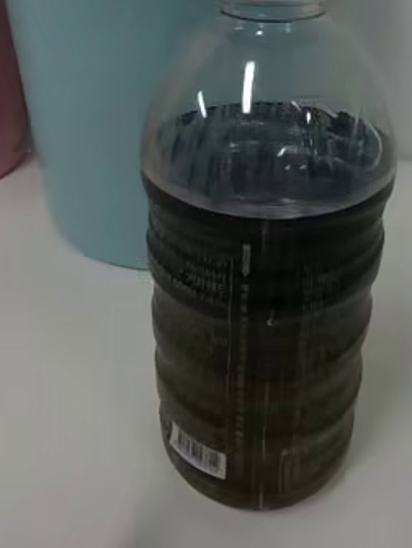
Query: So how far away from us is the bottle near x=268, y=206 in this picture?
Result: 14.9 cm
Query: In this photo, does the surface at x=169, y=23 lie less than 50 cm from the point the shot was taken from? Yes or no?
Result: yes
Query: What's the range from the camera to the surface at x=107, y=177?
Result: 30.6 cm
Query: Find the distance between the surface at x=5, y=496 and the camera.
Result: 22.6 cm
Query: The surface at x=214, y=424 — depth?
Result: 19.6 cm
Query: How far off is the bottle near x=268, y=206 from the surface at x=49, y=514?
Result: 13.9 cm
Query: Find the depth of the surface at x=298, y=465.
Result: 20.5 cm
